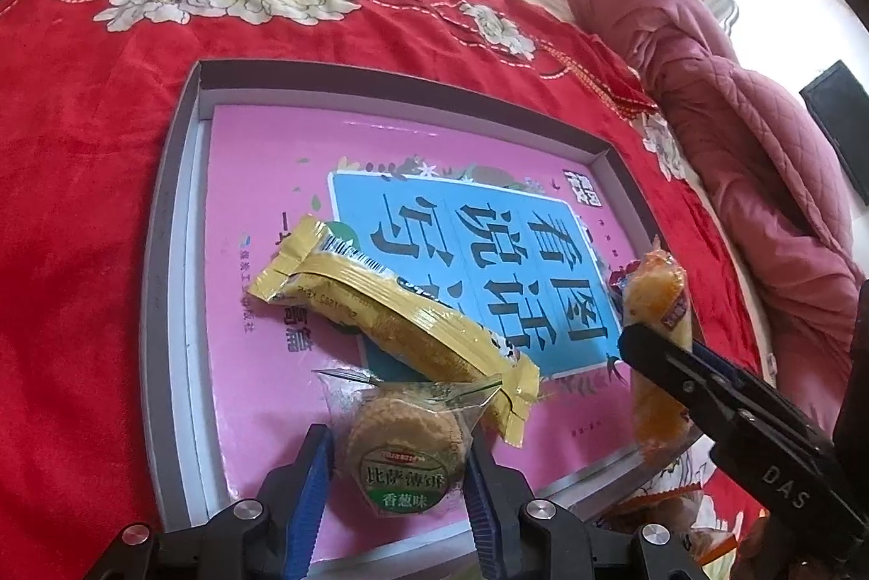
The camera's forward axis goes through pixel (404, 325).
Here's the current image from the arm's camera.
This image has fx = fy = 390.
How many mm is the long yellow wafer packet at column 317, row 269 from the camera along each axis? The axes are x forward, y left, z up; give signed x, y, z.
(129, 28, 22)
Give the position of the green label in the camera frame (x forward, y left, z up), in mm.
(101, -1, -39)
